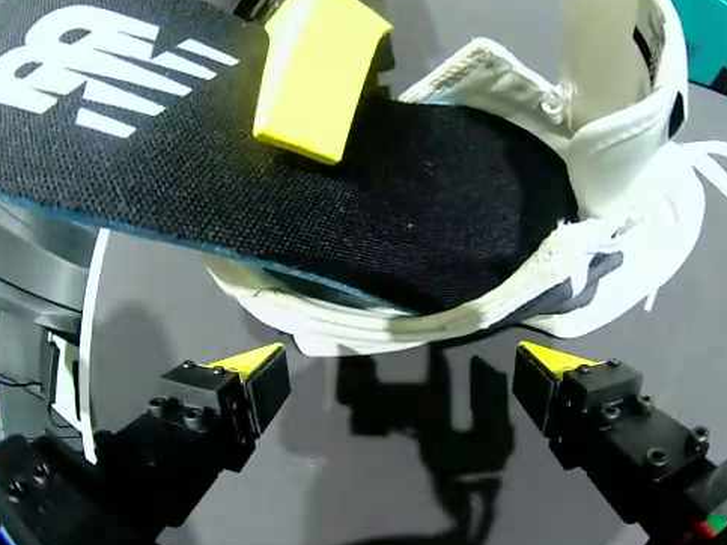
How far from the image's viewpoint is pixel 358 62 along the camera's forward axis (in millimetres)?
61

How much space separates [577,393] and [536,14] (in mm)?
412

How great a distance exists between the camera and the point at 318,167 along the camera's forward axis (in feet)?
0.222

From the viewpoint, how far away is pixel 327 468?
16.9 cm

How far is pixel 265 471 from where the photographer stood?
17.5 centimetres

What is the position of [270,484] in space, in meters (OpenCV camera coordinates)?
(-0.065, 0.141, 0.172)

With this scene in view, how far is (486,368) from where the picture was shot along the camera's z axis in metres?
0.169

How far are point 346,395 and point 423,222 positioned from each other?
0.432ft

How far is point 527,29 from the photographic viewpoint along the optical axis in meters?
0.239

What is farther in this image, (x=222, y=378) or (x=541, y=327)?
(x=541, y=327)

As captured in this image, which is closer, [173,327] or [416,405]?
[416,405]

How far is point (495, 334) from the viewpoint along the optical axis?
17.2 cm

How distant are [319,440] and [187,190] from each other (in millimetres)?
172

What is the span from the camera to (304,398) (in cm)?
18.4

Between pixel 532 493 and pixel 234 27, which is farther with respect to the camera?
pixel 532 493

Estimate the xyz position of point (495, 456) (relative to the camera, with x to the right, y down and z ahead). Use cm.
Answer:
(7.3, 11.0, 15.2)

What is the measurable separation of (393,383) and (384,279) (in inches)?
4.70

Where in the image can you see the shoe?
[590, 211]
